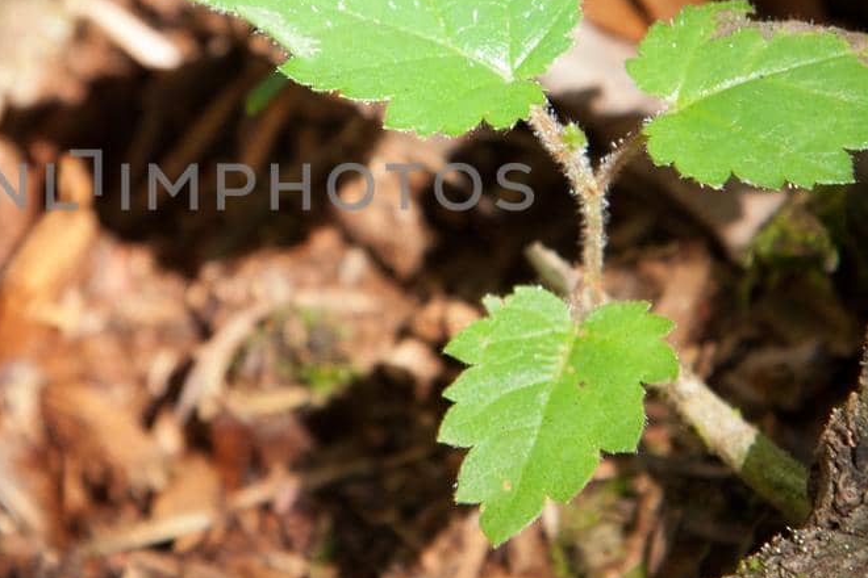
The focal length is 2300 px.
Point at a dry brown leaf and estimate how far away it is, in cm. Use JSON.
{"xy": [44, 268], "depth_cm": 27.7}
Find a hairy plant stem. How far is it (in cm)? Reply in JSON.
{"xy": [713, 418], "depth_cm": 21.8}
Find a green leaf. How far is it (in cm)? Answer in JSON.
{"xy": [401, 19], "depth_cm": 21.6}
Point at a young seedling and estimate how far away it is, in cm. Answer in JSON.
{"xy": [488, 78], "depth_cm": 21.3}
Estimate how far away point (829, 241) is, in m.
0.240
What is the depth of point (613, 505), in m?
0.243
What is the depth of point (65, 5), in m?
0.272
